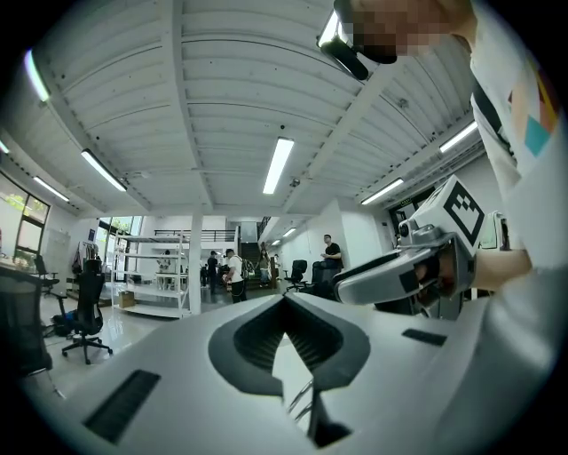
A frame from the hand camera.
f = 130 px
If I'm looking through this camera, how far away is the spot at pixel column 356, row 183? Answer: ~116.6in
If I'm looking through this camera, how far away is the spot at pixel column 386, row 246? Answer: ~137.9in
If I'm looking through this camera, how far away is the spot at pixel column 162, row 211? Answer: ~109.2in
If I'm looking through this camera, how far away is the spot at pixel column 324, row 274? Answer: ~104.0in
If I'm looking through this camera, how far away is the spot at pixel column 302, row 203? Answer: ~148.1in
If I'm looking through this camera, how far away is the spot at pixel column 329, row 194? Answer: ~133.3in
